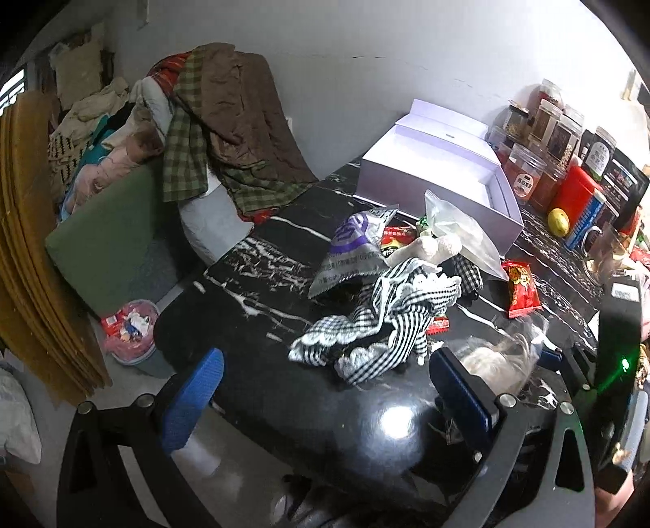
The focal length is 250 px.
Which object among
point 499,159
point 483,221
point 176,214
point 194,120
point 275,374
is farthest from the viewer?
point 176,214

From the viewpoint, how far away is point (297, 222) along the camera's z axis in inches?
10.85

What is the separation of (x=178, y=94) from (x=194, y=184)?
0.261 metres

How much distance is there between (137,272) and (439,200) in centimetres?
98.3

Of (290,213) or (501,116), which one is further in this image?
(501,116)

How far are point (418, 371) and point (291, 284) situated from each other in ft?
0.428

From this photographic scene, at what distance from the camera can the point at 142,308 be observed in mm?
668

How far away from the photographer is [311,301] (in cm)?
21.0

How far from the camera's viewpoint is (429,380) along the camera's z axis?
0.171m

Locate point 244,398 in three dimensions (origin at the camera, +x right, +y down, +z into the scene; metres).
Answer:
(-0.056, 0.087, 0.154)

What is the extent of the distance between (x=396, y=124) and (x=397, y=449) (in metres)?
0.494

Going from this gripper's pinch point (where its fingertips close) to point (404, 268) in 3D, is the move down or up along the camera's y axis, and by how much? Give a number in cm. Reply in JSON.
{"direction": "up", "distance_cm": 3.9}

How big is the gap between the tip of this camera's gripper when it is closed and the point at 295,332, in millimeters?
65

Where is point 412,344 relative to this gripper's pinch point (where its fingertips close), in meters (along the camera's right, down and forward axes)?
(0.056, 0.009, 0.016)

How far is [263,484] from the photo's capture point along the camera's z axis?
49.9cm

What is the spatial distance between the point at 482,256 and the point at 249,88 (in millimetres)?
799

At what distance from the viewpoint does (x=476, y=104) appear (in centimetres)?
45.9

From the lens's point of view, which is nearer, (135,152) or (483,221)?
(483,221)

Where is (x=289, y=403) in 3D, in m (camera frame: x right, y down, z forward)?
(-0.024, 0.090, 0.156)

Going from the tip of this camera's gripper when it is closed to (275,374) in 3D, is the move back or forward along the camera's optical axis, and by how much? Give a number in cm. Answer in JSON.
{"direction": "forward", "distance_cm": 3.8}

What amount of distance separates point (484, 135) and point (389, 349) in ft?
2.201

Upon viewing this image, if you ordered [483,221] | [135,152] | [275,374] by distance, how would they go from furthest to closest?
[135,152] > [483,221] > [275,374]

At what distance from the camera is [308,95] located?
0.704 meters

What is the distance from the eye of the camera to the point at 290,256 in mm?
241

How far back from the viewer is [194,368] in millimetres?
83

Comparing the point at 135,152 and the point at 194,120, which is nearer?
the point at 194,120

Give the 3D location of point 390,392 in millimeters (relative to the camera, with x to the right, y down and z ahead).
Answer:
(49, 87, 165)
